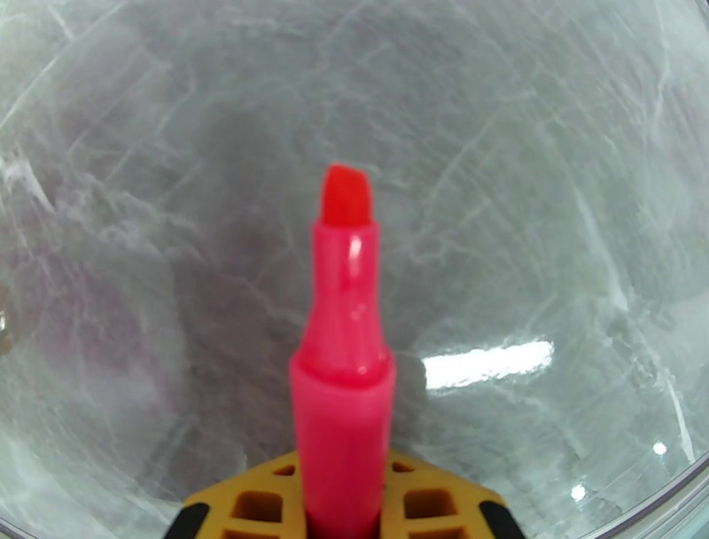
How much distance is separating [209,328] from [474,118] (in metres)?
0.081

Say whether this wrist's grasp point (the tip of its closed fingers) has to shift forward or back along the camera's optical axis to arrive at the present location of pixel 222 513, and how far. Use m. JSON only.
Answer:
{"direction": "back", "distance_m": 0.032}

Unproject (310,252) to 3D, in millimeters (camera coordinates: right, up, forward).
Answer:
(-8, 6, 83)

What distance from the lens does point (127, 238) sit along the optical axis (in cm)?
8.0

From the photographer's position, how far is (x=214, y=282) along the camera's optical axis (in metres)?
0.083

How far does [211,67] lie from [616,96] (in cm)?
11.6

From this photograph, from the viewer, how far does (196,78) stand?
0.242ft

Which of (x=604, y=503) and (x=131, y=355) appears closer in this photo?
(x=131, y=355)

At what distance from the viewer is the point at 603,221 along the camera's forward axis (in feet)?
0.281

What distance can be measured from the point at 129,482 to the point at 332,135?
124mm

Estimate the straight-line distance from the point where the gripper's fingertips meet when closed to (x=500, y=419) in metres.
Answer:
0.043

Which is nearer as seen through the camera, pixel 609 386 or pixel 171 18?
pixel 171 18

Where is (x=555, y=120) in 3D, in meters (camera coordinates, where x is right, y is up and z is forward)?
(0.056, 0.042, 0.080)

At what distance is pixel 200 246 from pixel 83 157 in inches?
1.73

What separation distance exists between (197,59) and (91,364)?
8.7cm

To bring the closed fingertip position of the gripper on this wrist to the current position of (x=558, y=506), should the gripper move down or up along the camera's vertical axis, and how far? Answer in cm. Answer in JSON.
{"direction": "down", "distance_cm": 4.2}

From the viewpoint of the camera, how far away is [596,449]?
0.334ft

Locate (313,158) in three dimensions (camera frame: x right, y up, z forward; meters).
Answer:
(-0.007, 0.027, 0.079)

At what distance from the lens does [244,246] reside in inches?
3.24

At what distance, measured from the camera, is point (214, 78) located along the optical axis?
0.243 ft

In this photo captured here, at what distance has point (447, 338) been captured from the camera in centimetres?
8.9

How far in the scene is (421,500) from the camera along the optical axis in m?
0.071

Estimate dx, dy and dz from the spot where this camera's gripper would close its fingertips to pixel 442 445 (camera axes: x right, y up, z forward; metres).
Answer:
(0.025, 0.002, 0.005)

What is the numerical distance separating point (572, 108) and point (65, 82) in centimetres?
14.4

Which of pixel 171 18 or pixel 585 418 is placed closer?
pixel 171 18
